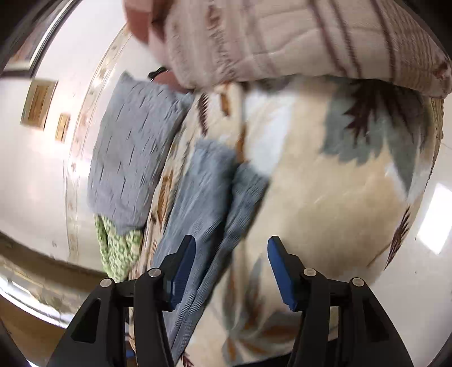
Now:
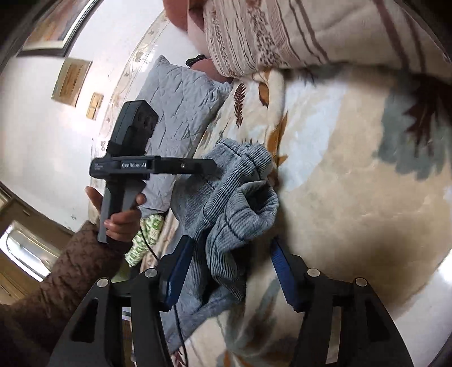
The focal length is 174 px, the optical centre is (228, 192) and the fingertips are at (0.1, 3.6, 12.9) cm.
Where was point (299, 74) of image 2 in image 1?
[256, 85]
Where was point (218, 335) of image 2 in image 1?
[216, 326]
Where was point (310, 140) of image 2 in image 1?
[268, 144]
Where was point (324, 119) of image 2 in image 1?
[279, 125]
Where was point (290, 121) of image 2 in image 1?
[250, 130]
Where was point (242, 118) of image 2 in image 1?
[206, 129]
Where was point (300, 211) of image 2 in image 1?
[267, 204]
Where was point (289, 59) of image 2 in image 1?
[247, 74]
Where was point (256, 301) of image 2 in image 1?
[245, 285]
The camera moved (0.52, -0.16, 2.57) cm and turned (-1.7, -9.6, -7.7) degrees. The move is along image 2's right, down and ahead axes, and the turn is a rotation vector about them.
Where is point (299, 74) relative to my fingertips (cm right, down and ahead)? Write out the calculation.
Match in image 1: (256, 85)
Lens distortion: too large to triangulate
Estimated depth ~ 15.2 cm
Right of the camera ~ 8.0 cm
Down from the camera ~ -13.5 cm
Offset = (right, down, depth) - fingertips = (8.0, -13.5, 15.2) - (0.1, 3.6, 12.9) = (7.9, -17.1, 2.3) cm
Between the fingers? no
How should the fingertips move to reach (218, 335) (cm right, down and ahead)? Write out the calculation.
Match in image 1: (216, 326)
Lens distortion: too large to triangulate
Estimated depth ~ 13.2 cm
Right of the camera ~ -1.0 cm
Down from the camera ~ 14.5 cm
Offset = (right, down, depth) - fingertips = (-1.0, 14.5, 13.2) - (0.1, 3.6, 12.9) = (-1.1, 10.9, 0.3) cm
Between the fingers? no
